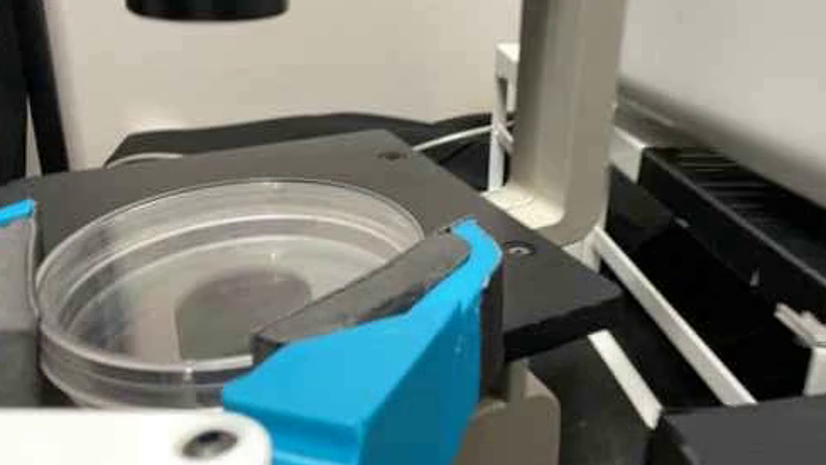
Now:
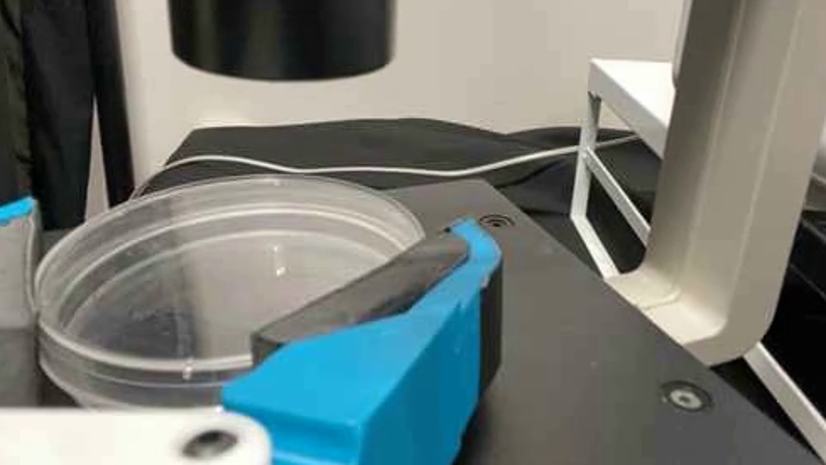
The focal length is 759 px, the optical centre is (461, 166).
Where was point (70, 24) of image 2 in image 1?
[0, 36]
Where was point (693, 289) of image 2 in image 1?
[543, 193]
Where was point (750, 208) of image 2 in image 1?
[573, 121]
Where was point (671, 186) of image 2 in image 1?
[523, 115]
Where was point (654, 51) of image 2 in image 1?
hidden
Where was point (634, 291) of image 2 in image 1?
[503, 199]
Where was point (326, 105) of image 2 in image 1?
[255, 104]
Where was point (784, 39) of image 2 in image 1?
out of view
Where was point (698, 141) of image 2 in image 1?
[536, 76]
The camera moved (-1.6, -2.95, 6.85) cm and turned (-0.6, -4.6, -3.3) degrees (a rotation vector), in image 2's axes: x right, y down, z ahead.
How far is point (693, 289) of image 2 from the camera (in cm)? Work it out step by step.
Match in image 1: (543, 193)
Lens distortion: small
With the camera's turn undone = (543, 193) rotated by (0.6, 4.6, 3.3) degrees = (604, 192)
Disparity in y = 192 - 289 = -97 px
Pixels from centre = 192 - 166 = 26 px
Depth = (focal length * move down - pixels from centre * move ahead) / disparity = (759 * (-2.95) - 26 * 6.85) / (-97) = (-2239.05 - 178.1) / (-97) = -2417.15 / (-97) = 24.9 cm
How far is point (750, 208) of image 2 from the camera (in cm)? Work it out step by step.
Match in image 1: (573, 121)
Lens distortion: small
With the camera's turn undone = (573, 121) rotated by (0.6, 4.6, 3.3) degrees = (639, 121)
Disparity in x = 639 - 750 = -111 px
Pixels from centre = 639 - 461 = 178 px
Depth = (focal length * move right - pixels from centre * move ahead) / disparity = (759 * (-1.6) - 178 * 6.85) / (-111) = (-1214.4 - 1219.3) / (-111) = -2433.7 / (-111) = 21.9 cm
